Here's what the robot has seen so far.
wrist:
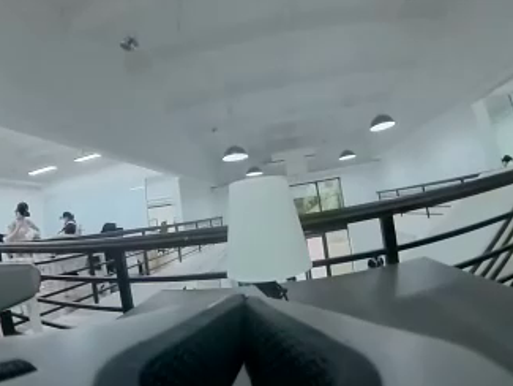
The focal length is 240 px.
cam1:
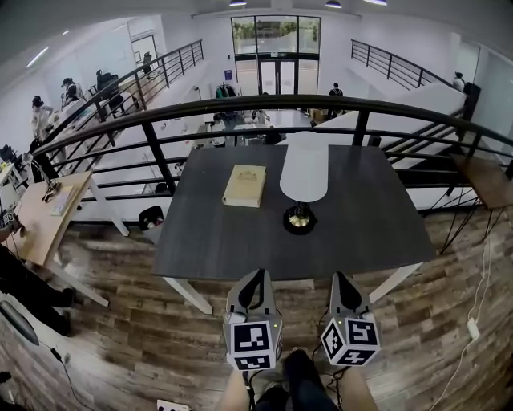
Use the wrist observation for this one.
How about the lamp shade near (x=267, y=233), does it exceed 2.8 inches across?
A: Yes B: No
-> A
